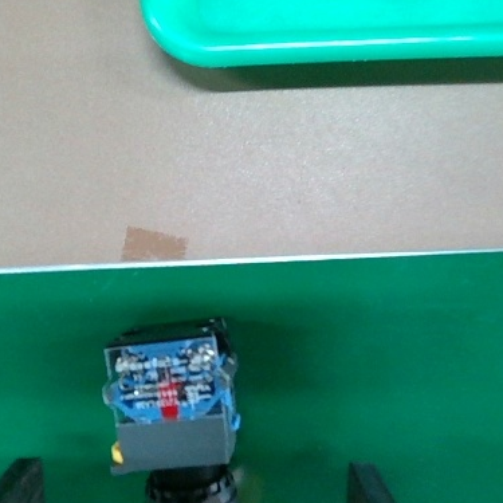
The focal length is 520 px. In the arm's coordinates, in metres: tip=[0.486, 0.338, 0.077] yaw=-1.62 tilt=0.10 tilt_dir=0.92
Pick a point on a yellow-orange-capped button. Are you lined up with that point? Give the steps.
Yellow-orange-capped button: pixel (173, 413)
Spot straight below the gripper: (200, 475)
Offset right in the image ≈ -0.005 m
Offset up in the image ≈ 0.025 m
Image right, in the arm's axes = (cos(yaw), sin(yaw)) = (cos(-1.62), sin(-1.62)) = (-0.049, -0.999)
Image up, in the arm's axes = (-sin(yaw), cos(yaw)) = (0.999, -0.049)
Move = offset right * image right + offset up * image up = -0.005 * (-0.049, -0.999) + 0.025 * (0.999, -0.049) = (0.025, 0.004) m
Target = tip + move = (0.486, 0.338) + (0.025, 0.004) = (0.511, 0.342) m
Length of the move = sqrt(0.025^2 + 0.004^2) = 0.025 m
Lined up (within 0.02 m)? 0.025 >= 0.02, so no
